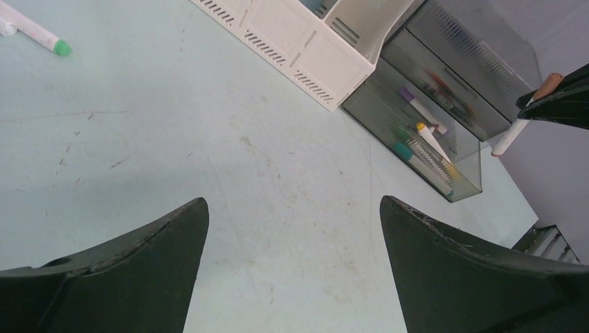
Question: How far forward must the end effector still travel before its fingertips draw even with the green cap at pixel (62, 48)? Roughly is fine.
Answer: 157 millimetres.

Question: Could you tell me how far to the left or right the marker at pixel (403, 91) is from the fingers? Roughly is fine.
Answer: Right 183 millimetres.

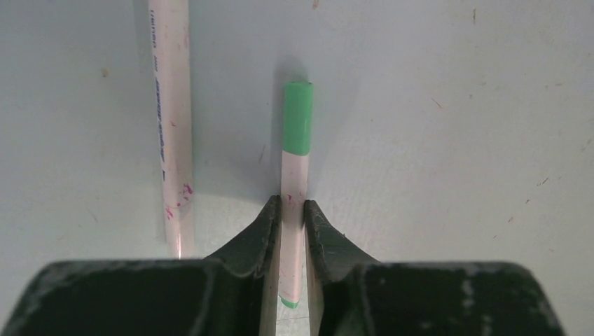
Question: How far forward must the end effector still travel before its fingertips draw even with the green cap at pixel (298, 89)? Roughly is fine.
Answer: 24 millimetres.

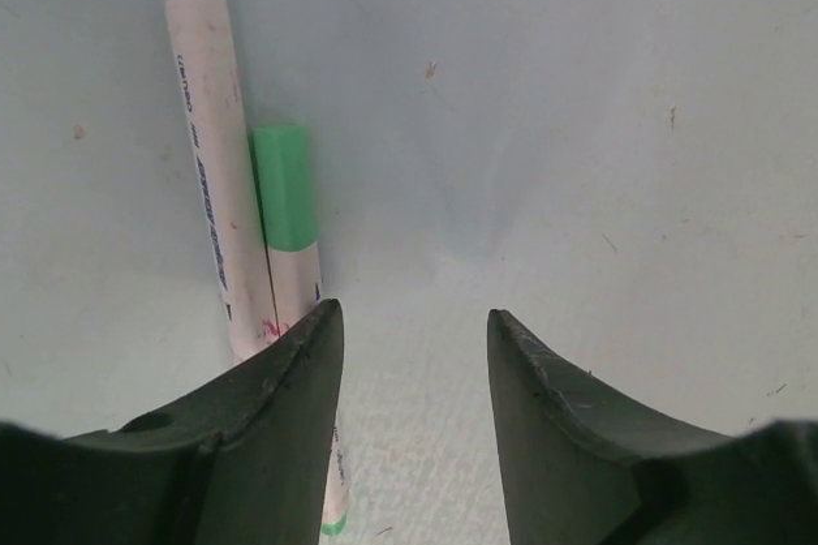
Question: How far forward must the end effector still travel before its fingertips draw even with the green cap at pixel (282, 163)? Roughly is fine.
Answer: 20 millimetres.

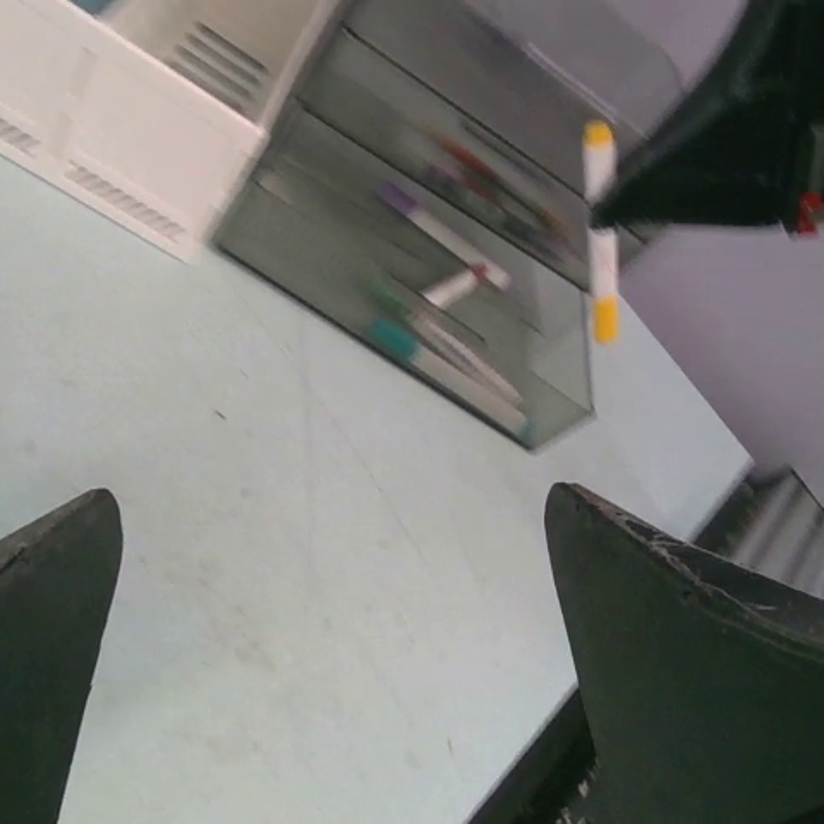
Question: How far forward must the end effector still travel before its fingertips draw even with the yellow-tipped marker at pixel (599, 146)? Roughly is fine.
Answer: 219 millimetres.

